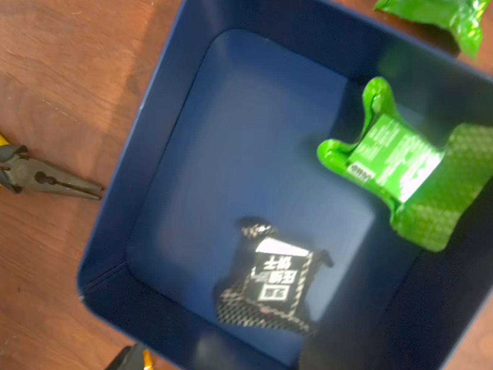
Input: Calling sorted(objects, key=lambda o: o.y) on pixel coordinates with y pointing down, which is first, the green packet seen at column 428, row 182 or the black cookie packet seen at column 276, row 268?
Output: the green packet
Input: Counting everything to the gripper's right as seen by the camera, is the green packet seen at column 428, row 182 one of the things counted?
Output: yes
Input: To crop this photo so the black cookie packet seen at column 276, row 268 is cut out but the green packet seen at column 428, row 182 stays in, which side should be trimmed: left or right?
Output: left
